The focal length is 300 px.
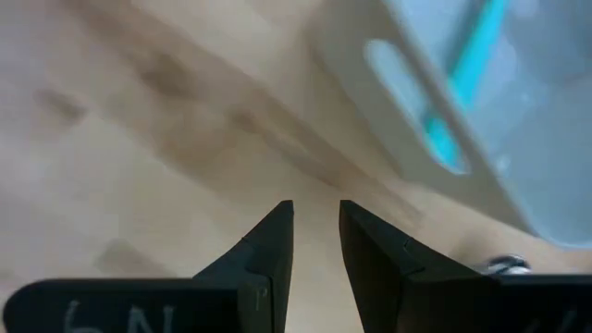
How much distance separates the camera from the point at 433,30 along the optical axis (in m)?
0.171

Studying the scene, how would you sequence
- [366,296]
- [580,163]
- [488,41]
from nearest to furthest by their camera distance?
[366,296] < [580,163] < [488,41]

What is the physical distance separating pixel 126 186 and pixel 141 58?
6.6 cm

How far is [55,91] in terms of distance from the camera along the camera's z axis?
14.7 centimetres

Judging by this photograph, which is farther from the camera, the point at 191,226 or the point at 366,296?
the point at 191,226

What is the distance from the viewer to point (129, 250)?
154 mm

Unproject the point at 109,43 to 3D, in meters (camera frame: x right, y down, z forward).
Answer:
(-0.093, -0.060, 0.150)

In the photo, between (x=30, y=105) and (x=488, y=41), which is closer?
(x=30, y=105)

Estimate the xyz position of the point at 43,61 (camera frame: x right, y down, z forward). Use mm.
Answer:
(-123, -50, 145)

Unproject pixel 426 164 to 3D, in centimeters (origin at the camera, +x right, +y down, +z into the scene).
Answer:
(7.3, 0.0, 16.6)

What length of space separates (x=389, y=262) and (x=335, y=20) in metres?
0.138

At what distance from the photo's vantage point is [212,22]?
0.157 meters

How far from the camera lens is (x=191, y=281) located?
35mm

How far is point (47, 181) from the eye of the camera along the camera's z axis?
147mm

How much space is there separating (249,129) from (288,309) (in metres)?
0.102

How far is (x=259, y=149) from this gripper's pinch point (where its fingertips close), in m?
0.066

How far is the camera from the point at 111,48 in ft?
0.492

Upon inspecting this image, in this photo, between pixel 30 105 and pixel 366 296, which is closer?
pixel 366 296

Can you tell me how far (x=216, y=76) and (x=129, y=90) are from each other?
0.044 m

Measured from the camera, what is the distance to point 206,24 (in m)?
0.156

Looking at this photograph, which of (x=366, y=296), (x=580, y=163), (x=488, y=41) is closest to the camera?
(x=366, y=296)

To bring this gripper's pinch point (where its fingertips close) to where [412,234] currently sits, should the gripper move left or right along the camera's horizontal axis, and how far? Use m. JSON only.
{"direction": "right", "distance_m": 0.059}

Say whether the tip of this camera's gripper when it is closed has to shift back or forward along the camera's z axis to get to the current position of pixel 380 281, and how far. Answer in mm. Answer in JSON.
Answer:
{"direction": "back", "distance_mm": 37}

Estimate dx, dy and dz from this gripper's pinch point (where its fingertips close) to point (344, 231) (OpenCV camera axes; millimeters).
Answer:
(6, 4, -8)

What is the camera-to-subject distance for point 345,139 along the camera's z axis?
0.170 meters

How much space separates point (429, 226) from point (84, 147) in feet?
0.634

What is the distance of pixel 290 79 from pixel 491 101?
12.2 centimetres
